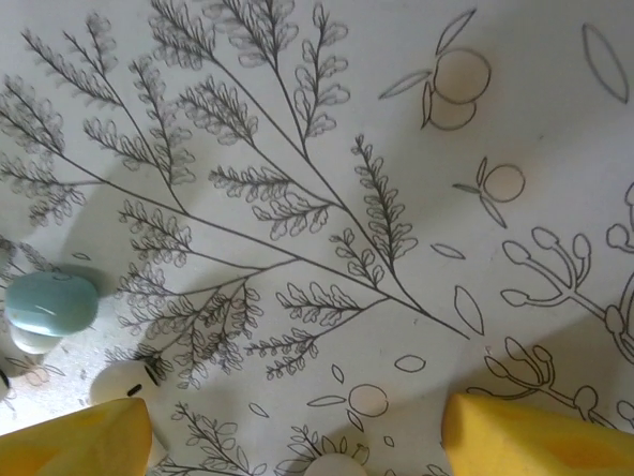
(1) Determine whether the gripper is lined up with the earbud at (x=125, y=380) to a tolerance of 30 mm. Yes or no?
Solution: No.
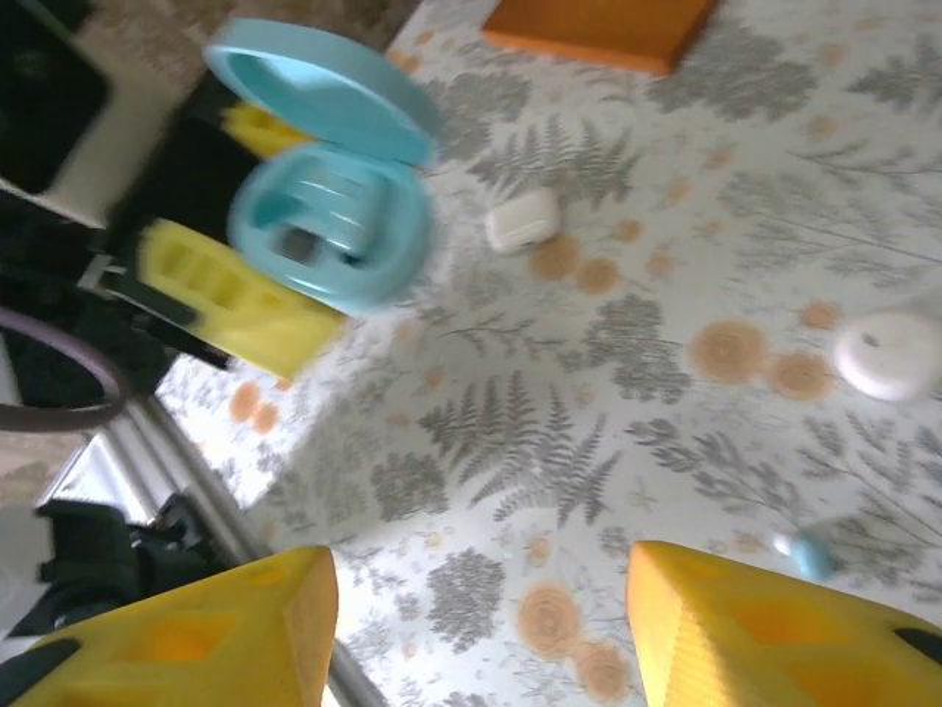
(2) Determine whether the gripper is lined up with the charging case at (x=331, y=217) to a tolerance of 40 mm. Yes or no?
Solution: No.
